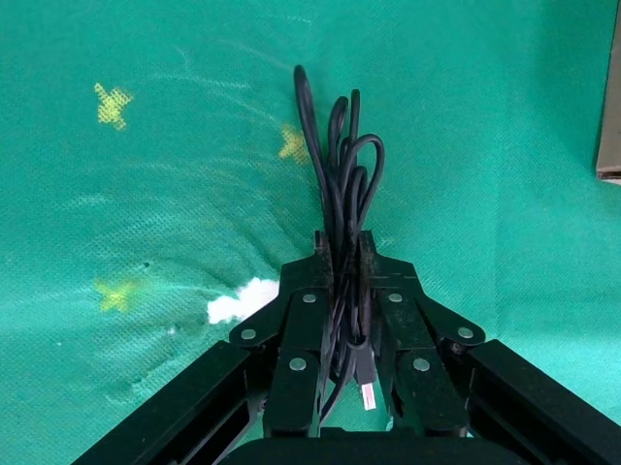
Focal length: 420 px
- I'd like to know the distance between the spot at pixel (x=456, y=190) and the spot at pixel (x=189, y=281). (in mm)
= 121
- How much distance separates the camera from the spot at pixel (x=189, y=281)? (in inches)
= 6.5
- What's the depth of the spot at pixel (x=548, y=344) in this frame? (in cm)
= 20.5
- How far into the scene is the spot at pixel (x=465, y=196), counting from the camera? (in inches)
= 7.5
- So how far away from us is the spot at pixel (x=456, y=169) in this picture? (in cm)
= 18.8
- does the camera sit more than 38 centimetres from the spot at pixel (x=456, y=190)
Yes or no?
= No
